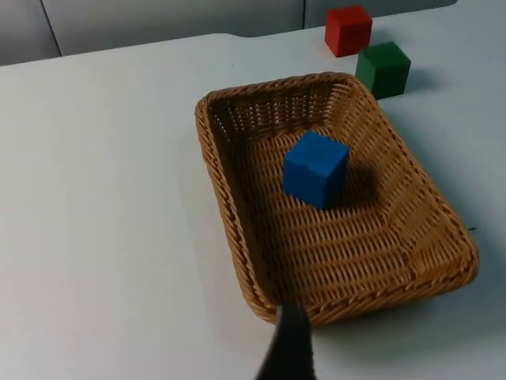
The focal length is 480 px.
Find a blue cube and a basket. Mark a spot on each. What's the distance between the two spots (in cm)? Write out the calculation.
Blue cube: pixel (315, 169), depth ≈ 47.4 cm
Basket: pixel (229, 197), depth ≈ 45.3 cm
Gap in the image plane ≈ 8.8 cm
Depth gap = 47.4 - 45.3 = 2.1 cm
Straight-line distance = √(gap in the image plane² + depth gap²) = √(8.8² + 2.1²) = 9.0 cm
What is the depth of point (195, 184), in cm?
55.0
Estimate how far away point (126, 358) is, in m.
0.416
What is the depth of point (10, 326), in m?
0.439
